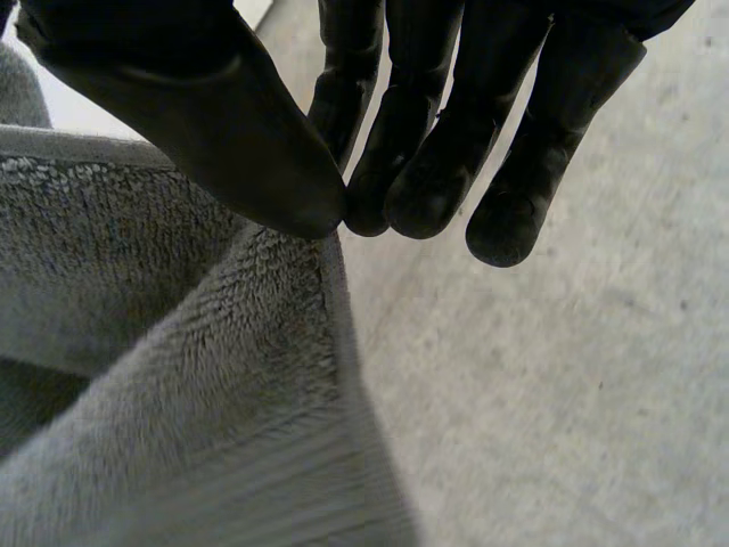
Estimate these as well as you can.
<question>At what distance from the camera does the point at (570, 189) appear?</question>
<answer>0.678 m</answer>
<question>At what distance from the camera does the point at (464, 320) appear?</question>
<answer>0.697 m</answer>
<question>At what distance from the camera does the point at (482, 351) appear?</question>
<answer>0.679 m</answer>
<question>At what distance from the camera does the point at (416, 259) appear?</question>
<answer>0.743 m</answer>
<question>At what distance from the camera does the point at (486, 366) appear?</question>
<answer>0.672 m</answer>
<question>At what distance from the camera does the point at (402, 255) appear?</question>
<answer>0.753 m</answer>
